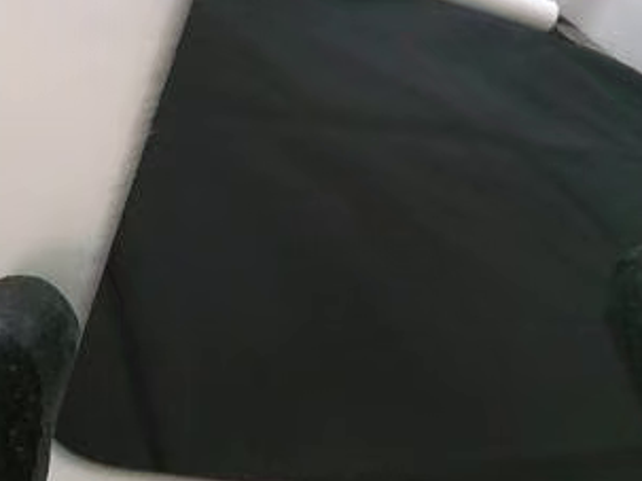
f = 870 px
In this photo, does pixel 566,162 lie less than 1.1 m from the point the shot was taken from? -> yes
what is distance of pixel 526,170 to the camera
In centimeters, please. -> approximately 49.4 cm
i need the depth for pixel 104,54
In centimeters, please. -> approximately 10.1 cm
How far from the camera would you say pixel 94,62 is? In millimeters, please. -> approximately 101 mm
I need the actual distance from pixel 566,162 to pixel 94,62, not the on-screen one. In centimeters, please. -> approximately 46.4 cm
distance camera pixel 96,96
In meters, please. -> approximately 0.103 m
